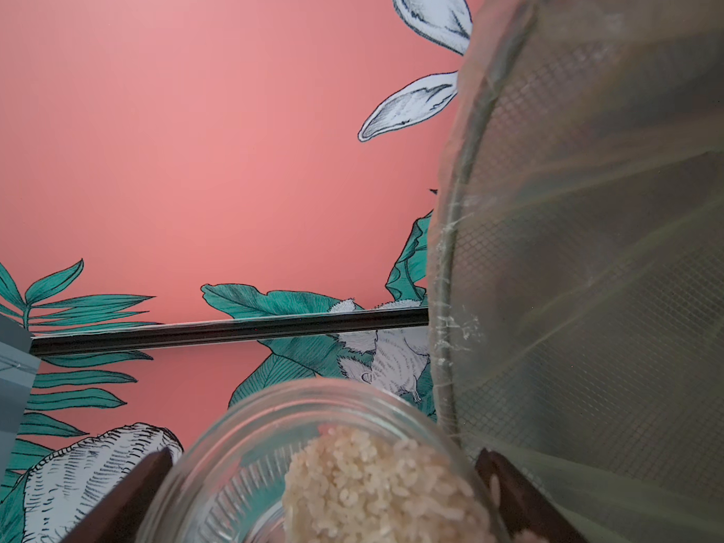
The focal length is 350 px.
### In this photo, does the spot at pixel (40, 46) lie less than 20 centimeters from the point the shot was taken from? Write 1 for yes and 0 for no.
0

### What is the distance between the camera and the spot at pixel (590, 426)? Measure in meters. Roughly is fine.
0.19 meters

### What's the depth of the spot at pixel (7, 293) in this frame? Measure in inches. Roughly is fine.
21 inches

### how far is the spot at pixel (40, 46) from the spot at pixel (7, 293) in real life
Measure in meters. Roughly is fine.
0.49 meters

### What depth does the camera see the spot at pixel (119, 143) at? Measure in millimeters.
345 millimeters

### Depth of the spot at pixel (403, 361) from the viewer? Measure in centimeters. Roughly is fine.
76 centimeters

